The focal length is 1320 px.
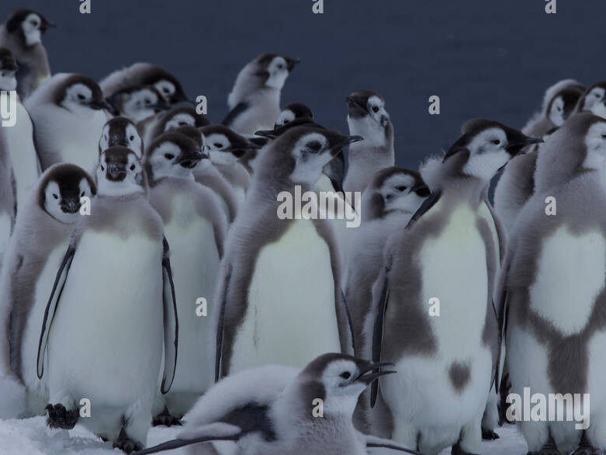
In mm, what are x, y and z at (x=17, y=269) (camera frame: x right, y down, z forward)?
(-795, 116, 3690)

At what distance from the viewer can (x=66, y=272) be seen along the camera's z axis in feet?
11.4

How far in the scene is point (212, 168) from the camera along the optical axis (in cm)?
441

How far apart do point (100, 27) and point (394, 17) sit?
32.5ft

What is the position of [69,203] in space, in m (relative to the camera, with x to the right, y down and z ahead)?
(-0.64, -0.07, 3.62)

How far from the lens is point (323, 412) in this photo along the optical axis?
9.90 feet

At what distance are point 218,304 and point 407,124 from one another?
1893 cm

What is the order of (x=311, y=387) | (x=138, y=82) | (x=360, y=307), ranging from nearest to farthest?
(x=311, y=387), (x=360, y=307), (x=138, y=82)

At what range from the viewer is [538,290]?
3458mm

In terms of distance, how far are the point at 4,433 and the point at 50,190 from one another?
28.7 inches

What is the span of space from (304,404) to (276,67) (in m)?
4.09

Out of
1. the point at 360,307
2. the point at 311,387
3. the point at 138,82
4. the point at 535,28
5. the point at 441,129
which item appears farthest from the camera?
the point at 535,28

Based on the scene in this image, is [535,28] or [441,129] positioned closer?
[441,129]

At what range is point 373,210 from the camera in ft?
12.3

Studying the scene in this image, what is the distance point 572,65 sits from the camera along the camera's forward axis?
98.4 ft

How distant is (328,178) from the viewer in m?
4.69

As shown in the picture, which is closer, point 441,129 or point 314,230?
point 314,230

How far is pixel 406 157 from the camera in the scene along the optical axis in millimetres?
17981

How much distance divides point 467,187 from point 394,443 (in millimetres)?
707

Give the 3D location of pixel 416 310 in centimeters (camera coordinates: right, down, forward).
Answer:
(29, 21, 339)

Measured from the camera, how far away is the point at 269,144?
3578 millimetres

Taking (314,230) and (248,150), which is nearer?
(314,230)

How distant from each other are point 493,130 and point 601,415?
0.81 m
